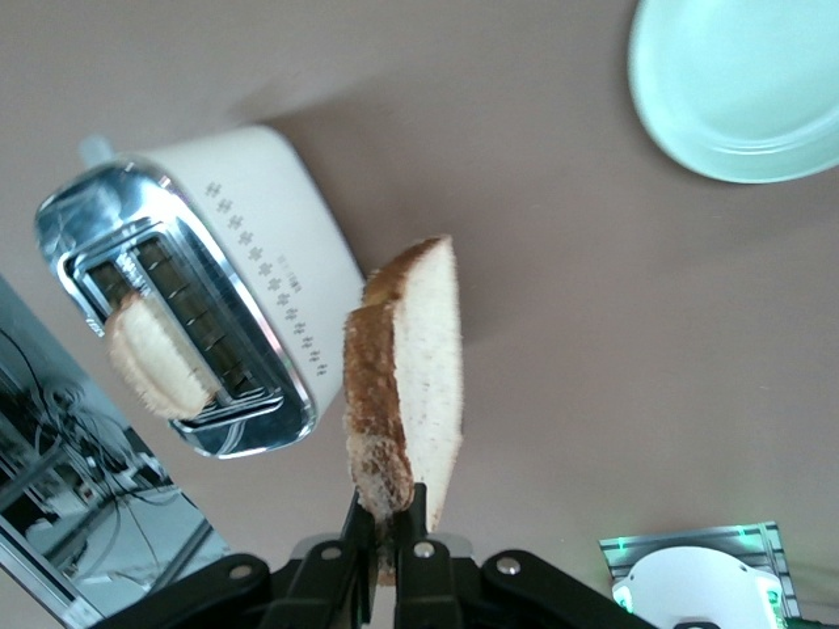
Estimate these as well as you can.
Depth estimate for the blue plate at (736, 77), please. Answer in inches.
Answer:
Approximately 14.6 in.
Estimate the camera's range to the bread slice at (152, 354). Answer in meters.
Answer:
Approximately 0.369 m.
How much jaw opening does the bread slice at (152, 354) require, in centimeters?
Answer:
Approximately 5.5 cm.
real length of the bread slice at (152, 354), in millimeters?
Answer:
Approximately 95 mm.
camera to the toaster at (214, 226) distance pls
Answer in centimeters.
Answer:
Approximately 34.7 cm.
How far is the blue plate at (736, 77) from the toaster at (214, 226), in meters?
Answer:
Approximately 0.391 m.
